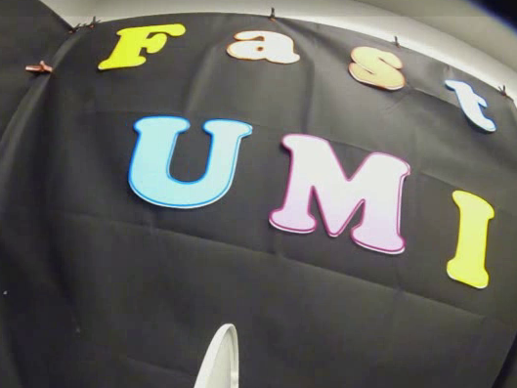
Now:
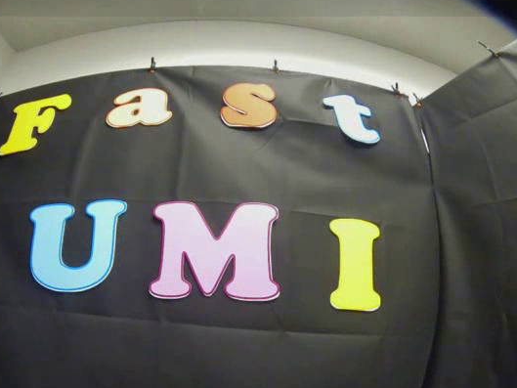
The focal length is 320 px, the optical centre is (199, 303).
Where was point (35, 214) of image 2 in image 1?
[141, 124]
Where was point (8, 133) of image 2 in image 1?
[110, 51]
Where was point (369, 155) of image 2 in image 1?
[486, 142]
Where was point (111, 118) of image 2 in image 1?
[233, 50]
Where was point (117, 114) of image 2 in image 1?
[239, 47]
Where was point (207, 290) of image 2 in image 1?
[333, 230]
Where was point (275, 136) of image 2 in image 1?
[403, 100]
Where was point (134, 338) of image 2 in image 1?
[243, 271]
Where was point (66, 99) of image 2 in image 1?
[180, 28]
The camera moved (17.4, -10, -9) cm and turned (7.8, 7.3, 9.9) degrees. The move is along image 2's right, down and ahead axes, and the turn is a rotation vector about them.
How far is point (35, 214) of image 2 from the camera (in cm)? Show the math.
Same point in image 1: (141, 124)
Lens distortion: too large to triangulate
Depth by eye ≈ 90.6 cm
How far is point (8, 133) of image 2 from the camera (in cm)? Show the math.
Same point in image 1: (110, 51)
Lens distortion: too large to triangulate
Depth by eye ≈ 97.9 cm
